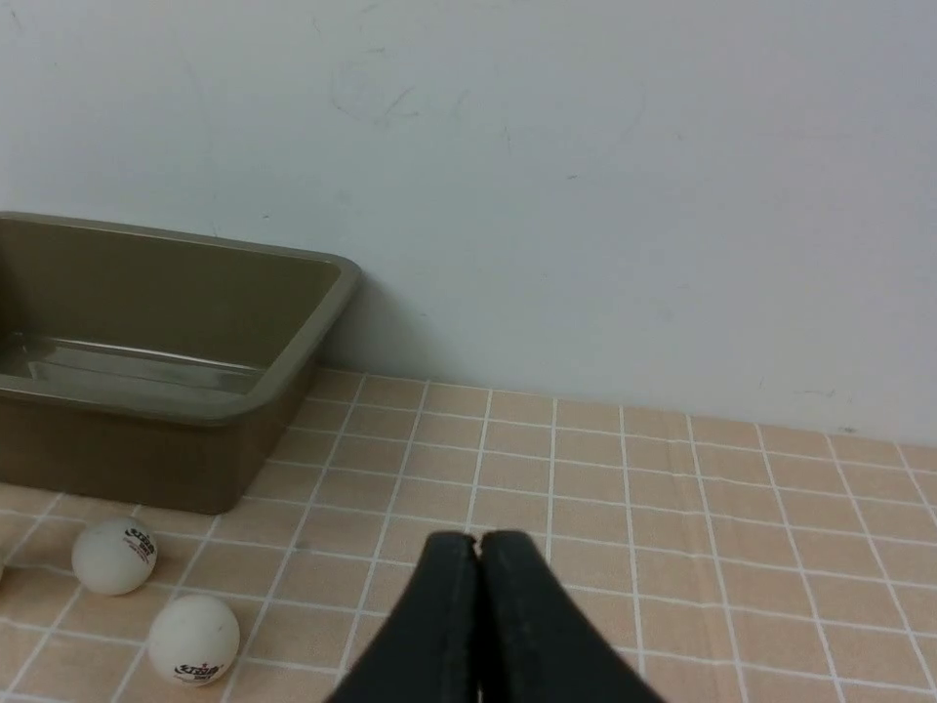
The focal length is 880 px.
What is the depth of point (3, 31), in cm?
59.6
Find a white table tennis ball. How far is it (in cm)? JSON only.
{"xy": [193, 633], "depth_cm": 39.4}
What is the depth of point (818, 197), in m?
0.560
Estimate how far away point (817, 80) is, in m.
0.524
